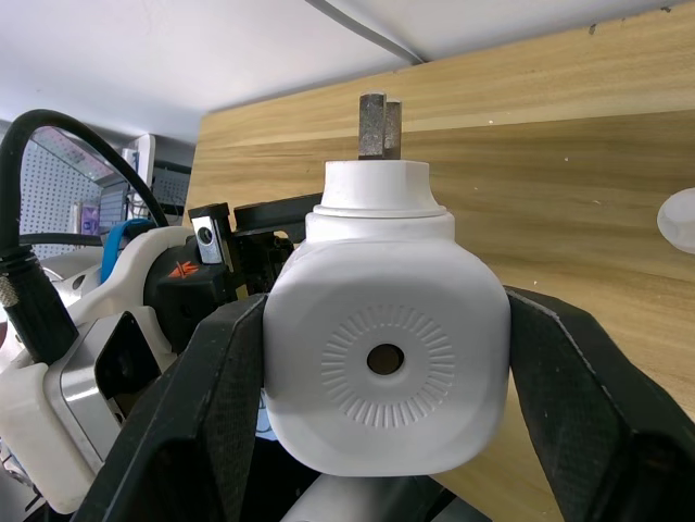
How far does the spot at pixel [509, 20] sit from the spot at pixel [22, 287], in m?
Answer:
It comes to 0.290 m.
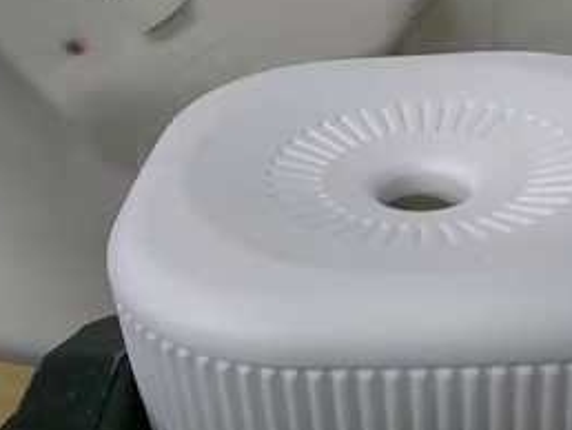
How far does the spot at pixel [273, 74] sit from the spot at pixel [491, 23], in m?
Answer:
It comes to 0.107 m.
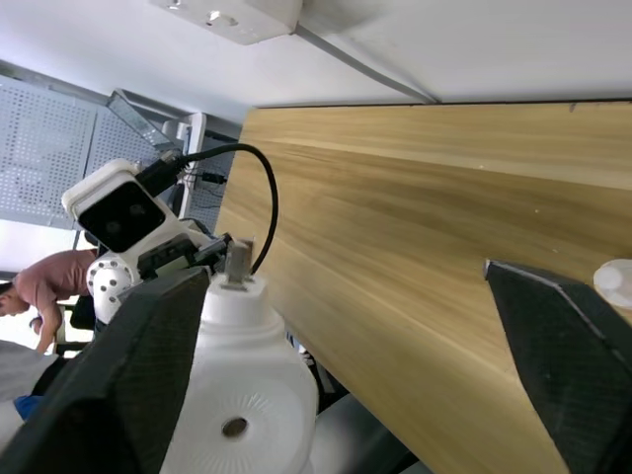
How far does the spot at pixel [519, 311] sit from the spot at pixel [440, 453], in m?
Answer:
It comes to 0.257 m.
